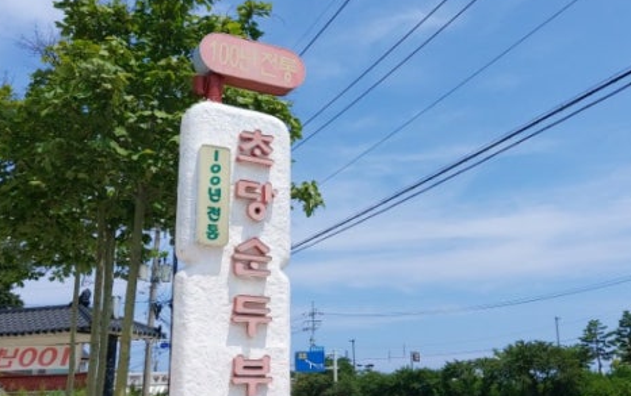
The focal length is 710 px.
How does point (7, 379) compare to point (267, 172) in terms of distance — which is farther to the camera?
point (7, 379)

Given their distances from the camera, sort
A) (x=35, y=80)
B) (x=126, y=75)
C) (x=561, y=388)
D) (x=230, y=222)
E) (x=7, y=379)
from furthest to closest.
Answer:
(x=561, y=388) > (x=7, y=379) > (x=35, y=80) > (x=126, y=75) > (x=230, y=222)

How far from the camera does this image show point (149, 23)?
39.6 feet

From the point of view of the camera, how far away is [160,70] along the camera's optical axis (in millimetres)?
10710

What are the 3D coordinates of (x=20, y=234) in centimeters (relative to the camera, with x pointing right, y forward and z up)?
(-548, 1321, -68)

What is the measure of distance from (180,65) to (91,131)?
67.3 inches

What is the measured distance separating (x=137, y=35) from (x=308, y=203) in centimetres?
415

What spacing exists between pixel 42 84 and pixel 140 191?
8.42ft

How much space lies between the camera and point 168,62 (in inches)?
428

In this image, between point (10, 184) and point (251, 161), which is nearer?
point (251, 161)

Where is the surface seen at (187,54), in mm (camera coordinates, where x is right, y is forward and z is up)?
(-2165, 12037, 2426)

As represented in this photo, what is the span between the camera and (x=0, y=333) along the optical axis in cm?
1811

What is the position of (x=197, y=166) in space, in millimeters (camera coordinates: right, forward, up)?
(-998, 5980, 262)

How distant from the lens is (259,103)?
463 inches

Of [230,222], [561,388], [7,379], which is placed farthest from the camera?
[561,388]

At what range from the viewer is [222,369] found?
5.75 meters

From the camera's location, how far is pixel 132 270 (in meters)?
11.7

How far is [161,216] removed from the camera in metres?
13.5

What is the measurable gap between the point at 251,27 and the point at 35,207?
16.0 feet

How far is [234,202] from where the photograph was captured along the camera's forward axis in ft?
20.1

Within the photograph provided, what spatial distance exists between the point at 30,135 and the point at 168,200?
252cm

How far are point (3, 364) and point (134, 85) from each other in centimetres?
1091
